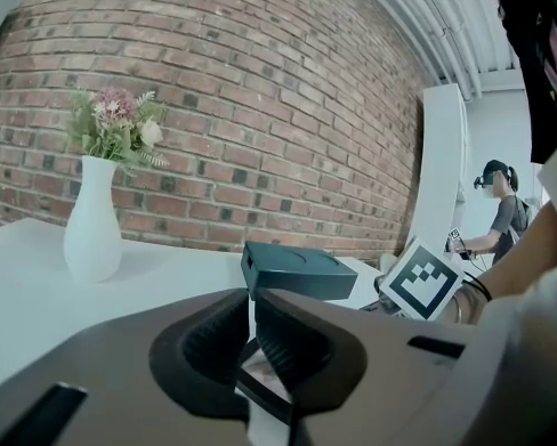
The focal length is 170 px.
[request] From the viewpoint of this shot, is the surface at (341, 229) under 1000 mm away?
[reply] yep
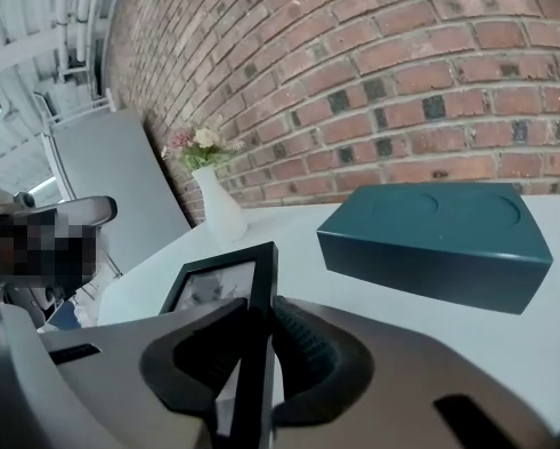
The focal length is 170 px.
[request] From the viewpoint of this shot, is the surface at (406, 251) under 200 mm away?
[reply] yep
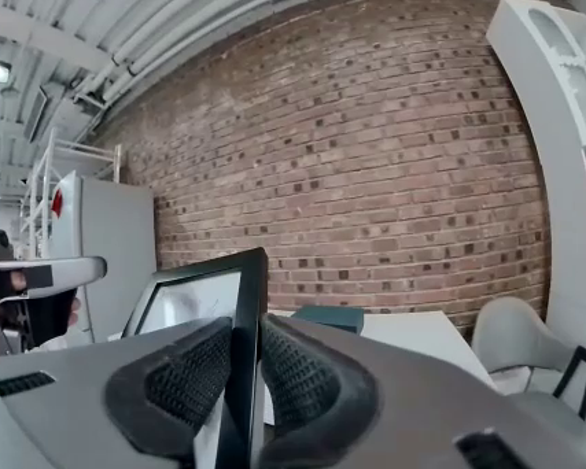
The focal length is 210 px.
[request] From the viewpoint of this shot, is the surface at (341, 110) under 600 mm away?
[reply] nope
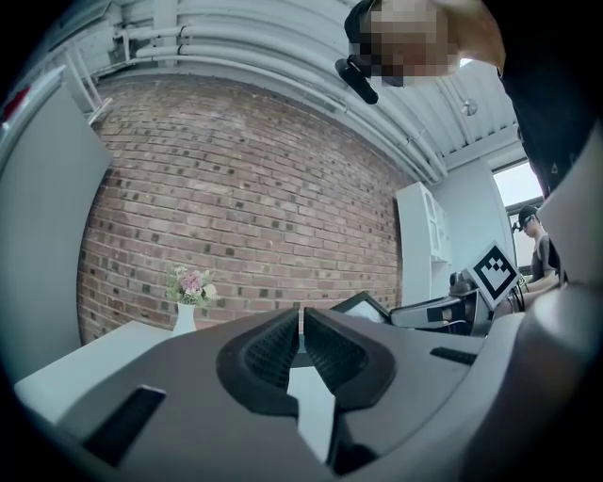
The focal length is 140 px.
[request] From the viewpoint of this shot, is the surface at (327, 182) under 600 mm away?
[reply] nope
